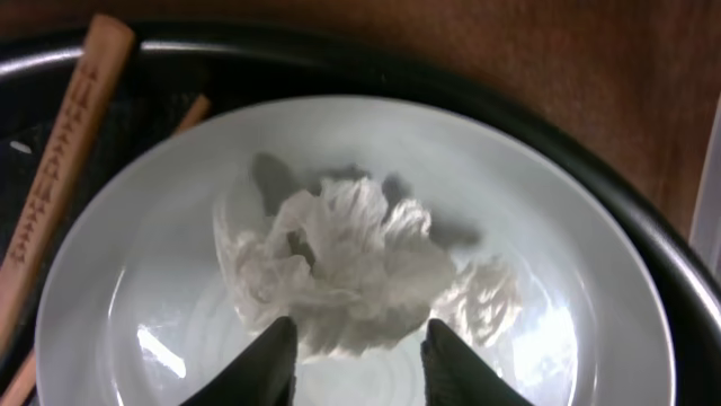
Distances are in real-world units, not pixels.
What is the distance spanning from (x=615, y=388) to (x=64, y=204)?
0.561 feet

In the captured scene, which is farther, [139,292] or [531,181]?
[139,292]

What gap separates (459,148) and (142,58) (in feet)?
0.263

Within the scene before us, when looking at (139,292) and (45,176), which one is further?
(139,292)

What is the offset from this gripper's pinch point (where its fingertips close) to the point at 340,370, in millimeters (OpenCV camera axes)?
(-6, 23, 31)

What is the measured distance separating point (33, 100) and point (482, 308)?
142 mm

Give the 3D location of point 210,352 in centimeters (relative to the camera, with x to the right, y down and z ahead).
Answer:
(-5.1, 5.2, 12.5)

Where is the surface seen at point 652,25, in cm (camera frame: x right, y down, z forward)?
(8.4, -5.0, 10.3)

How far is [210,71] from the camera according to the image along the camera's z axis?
0.093 metres

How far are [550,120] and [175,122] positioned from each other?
0.111m

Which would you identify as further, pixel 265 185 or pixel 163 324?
pixel 163 324

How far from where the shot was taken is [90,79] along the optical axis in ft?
0.279

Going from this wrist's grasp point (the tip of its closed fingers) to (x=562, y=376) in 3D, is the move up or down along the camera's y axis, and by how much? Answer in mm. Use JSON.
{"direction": "down", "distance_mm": 24}

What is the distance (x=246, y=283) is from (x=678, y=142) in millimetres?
136

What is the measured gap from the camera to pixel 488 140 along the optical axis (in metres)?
0.086

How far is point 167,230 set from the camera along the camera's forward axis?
0.345ft

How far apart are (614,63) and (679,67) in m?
0.018

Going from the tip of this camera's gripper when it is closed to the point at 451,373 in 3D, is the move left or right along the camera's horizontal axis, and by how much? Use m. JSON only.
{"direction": "right", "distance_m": 0.017}

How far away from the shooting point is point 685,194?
113 millimetres

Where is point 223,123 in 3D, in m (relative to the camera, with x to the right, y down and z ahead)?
(-0.031, -0.018, 0.084)

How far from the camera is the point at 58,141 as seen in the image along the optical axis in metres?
0.090

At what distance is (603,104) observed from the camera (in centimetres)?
10.8

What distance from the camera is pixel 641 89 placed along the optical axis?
0.107 m

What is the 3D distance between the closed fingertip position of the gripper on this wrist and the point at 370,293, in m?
0.013

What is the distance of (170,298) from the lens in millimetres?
118
